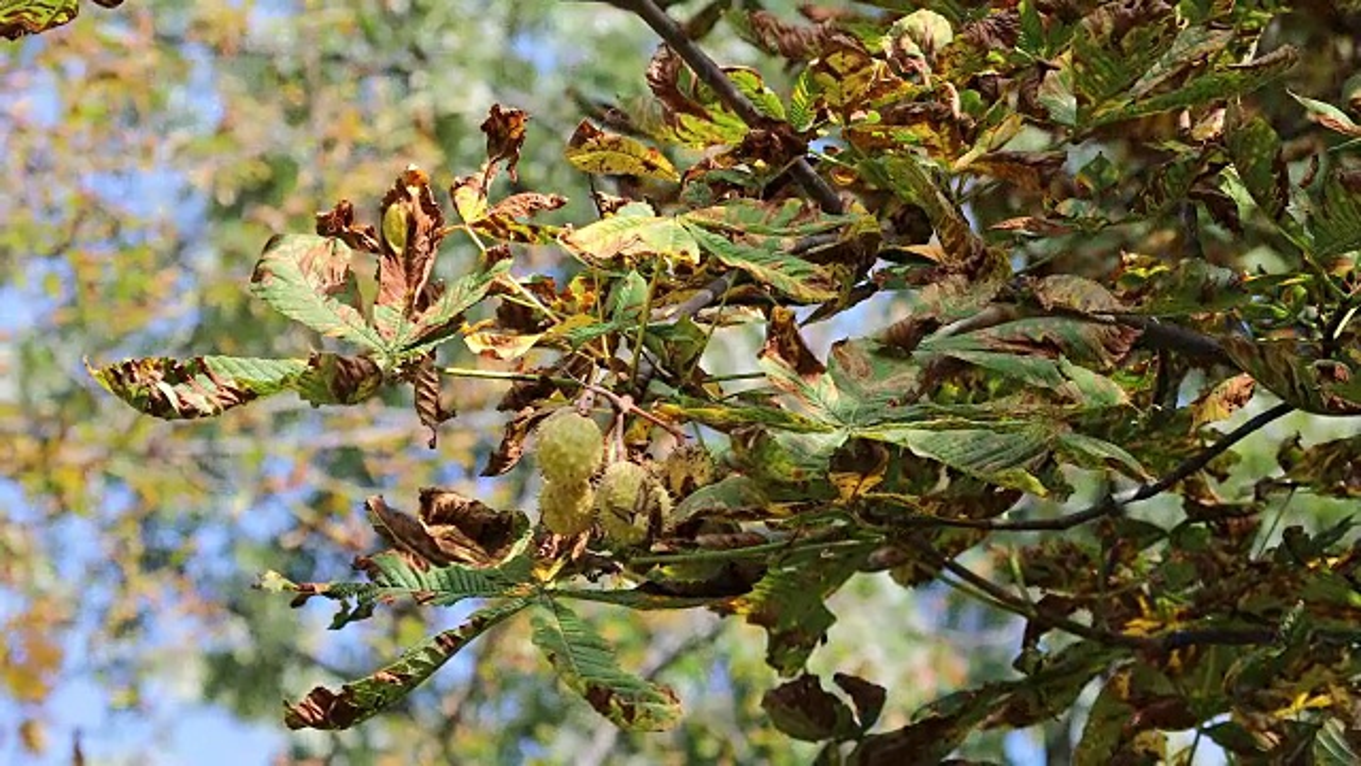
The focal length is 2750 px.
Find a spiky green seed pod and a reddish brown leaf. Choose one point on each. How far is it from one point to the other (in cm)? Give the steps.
Spiky green seed pod: at (630, 503), depth ≈ 153.7 cm
Reddish brown leaf: at (409, 243), depth ≈ 155.2 cm
Offset in the image plane ≈ 19.2 cm
Depth offset = 155.2 - 153.7 = 1.5 cm
Distance = √(offset in the image plane² + depth offset²) = √(19.2² + 1.5²) = 19.3 cm
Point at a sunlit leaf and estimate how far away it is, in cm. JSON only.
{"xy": [392, 675], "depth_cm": 150.9}
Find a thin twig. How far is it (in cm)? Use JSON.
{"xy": [1128, 496], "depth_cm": 191.7}
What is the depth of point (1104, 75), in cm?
162.6
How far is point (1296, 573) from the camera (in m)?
2.005
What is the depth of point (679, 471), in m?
1.628
